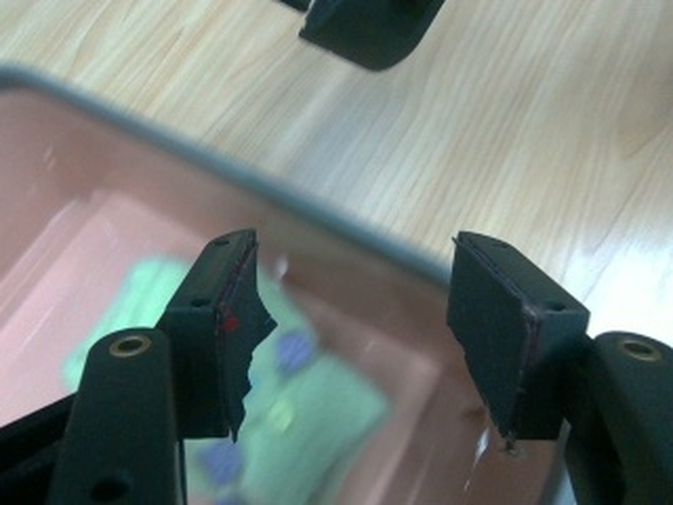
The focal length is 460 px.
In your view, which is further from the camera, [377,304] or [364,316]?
[364,316]

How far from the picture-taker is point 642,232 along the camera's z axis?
8.85 inches

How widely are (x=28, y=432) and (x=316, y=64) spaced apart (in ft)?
0.876

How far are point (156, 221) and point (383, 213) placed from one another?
123 mm

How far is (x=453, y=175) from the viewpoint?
0.245 m

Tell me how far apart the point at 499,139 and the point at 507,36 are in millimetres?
76

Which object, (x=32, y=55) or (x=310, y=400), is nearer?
(x=310, y=400)

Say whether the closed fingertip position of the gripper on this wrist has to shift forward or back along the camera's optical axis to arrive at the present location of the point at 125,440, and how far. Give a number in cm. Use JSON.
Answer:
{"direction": "back", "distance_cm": 6.4}

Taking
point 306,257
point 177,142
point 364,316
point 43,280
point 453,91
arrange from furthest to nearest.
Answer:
1. point 453,91
2. point 43,280
3. point 364,316
4. point 306,257
5. point 177,142

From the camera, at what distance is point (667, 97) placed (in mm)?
253

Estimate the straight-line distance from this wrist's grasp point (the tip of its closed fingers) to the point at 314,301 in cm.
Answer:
10.6

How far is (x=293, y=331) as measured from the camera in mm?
200

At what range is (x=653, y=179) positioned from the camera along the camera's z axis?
0.772 feet

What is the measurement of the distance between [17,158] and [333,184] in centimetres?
15.8

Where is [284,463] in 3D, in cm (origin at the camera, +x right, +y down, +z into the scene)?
(-2.1, 8.8, 18.8)

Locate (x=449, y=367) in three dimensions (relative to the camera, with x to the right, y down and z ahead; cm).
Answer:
(4.9, 5.0, 20.0)

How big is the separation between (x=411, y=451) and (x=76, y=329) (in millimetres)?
172

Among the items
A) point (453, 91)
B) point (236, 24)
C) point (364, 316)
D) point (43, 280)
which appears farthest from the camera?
point (236, 24)

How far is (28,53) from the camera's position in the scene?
1.027 feet

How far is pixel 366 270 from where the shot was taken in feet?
0.515

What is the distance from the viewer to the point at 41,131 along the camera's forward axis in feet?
0.672

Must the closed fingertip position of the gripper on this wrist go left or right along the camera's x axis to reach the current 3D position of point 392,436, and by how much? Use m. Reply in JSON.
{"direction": "right", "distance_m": 0.020}

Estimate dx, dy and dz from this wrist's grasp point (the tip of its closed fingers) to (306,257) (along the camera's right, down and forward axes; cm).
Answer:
(-1.6, -0.5, 6.7)

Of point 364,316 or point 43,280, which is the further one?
point 43,280

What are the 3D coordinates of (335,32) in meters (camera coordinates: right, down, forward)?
(0.000, -0.044, 0.091)

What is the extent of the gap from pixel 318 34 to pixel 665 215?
0.213 m

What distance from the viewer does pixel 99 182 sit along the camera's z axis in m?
0.247
